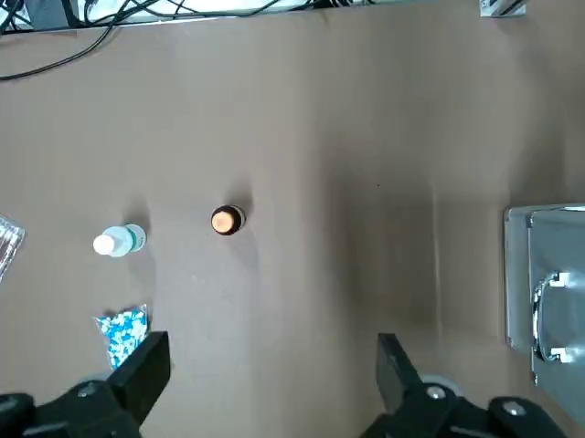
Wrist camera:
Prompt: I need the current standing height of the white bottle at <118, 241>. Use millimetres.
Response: 101

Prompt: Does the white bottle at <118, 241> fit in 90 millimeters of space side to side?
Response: Yes.

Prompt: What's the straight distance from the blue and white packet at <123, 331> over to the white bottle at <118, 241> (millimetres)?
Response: 177

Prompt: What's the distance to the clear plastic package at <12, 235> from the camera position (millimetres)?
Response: 589

